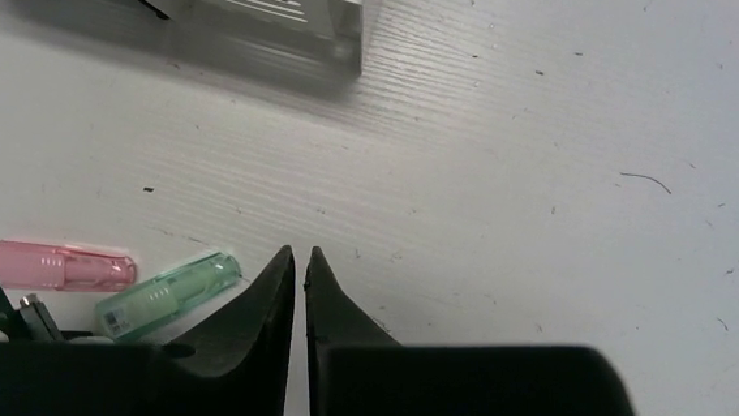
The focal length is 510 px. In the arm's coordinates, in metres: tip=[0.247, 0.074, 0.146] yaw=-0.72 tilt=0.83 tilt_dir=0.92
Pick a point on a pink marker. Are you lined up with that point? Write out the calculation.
Pink marker: at (16, 265)
Where the gripper would land if it went straight down: (329, 216)
Gap right in the image ≈ -0.176 m
Gap up in the image ≈ -0.028 m
Image right, in the arm's axes = (cos(yaw), sin(yaw)) = (cos(-0.72), sin(-0.72)) = (0.752, -0.659)
Image up, in the arm's axes = (-sin(yaw), cos(yaw)) = (0.659, 0.752)
Move = gap right × image right + gap up × image up = -0.176 × (0.752, -0.659) + (-0.028) × (0.659, 0.752) = (-0.151, 0.095) m
Target = tip + move = (0.247, 0.074) + (-0.151, 0.095) = (0.096, 0.169) m
Length of the move = √((-0.151)² + 0.095²) = 0.178 m
Lined up (within 0.02 m)? 0.178 ≥ 0.02, so no
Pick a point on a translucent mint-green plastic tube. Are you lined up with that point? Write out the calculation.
Translucent mint-green plastic tube: at (134, 312)
Where the gripper would land if it went straight down: (329, 216)
Gap right in the image ≈ -0.108 m
Gap up in the image ≈ -0.053 m
Image right, in the arm's axes = (cos(yaw), sin(yaw)) = (cos(-0.72), sin(-0.72)) = (0.752, -0.659)
Image up, in the arm's axes = (-sin(yaw), cos(yaw)) = (0.659, 0.752)
Move = gap right × image right + gap up × image up = -0.108 × (0.752, -0.659) + (-0.053) × (0.659, 0.752) = (-0.116, 0.031) m
Target = tip + move = (0.247, 0.074) + (-0.116, 0.031) = (0.131, 0.105) m
Length of the move = √((-0.116)² + 0.031²) = 0.120 m
Lined up (within 0.02 m)? 0.120 ≥ 0.02, so no
